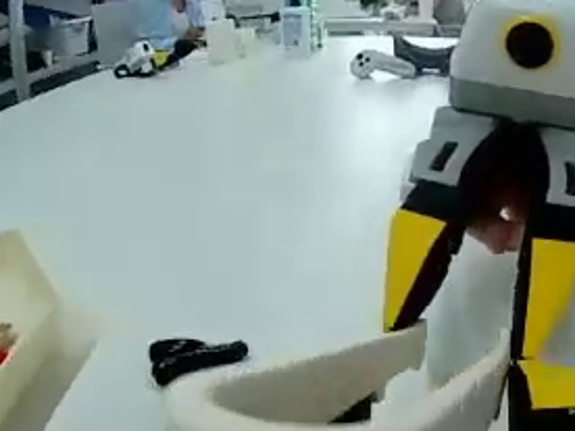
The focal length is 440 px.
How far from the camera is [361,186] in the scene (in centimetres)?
37.6

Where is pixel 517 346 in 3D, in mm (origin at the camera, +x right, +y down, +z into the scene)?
(69, 43, 121)

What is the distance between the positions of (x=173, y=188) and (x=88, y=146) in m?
0.237

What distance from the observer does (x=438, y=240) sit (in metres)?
0.157

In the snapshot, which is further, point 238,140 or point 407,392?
point 238,140

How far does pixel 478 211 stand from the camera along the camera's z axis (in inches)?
8.05

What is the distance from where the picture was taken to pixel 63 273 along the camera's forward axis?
0.290 meters

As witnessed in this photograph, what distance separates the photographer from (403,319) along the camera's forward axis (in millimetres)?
144

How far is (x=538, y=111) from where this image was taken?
0.173 m

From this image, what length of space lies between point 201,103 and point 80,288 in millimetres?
508

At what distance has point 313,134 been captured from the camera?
52.3 cm

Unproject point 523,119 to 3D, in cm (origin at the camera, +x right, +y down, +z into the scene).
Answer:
(11.2, -4.6, 18.5)

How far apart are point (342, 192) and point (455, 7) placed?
369.3 cm

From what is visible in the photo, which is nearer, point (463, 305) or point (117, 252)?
point (463, 305)

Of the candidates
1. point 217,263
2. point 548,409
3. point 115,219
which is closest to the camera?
point 548,409

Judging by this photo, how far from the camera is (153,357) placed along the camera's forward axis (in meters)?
0.205

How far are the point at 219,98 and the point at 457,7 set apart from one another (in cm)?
339.6

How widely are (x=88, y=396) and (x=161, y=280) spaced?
0.101m

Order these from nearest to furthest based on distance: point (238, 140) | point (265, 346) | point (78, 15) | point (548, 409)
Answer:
point (548, 409), point (265, 346), point (238, 140), point (78, 15)

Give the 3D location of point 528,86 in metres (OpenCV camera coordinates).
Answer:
(0.101, -0.056, 0.161)

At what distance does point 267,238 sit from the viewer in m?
0.313

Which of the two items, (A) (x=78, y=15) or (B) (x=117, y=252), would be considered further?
(A) (x=78, y=15)

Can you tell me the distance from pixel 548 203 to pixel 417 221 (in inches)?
2.08
